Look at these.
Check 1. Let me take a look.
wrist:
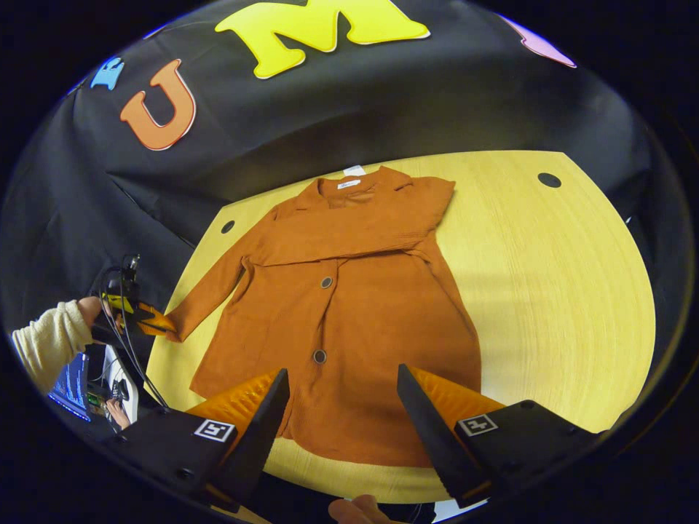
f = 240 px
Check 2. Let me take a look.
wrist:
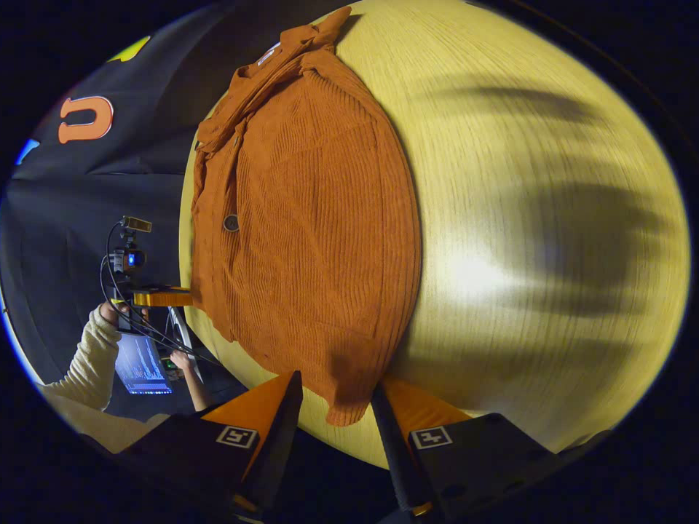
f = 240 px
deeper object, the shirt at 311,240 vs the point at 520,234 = shirt at 311,240
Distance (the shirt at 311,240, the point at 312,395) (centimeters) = 16.0
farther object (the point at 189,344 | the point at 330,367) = point at 189,344
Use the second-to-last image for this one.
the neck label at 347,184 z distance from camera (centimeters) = 51.9
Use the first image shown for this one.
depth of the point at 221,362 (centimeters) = 33.2
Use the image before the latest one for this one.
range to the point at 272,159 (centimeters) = 53.2
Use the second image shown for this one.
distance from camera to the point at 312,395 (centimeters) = 18.4
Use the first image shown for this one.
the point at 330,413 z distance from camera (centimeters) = 22.8
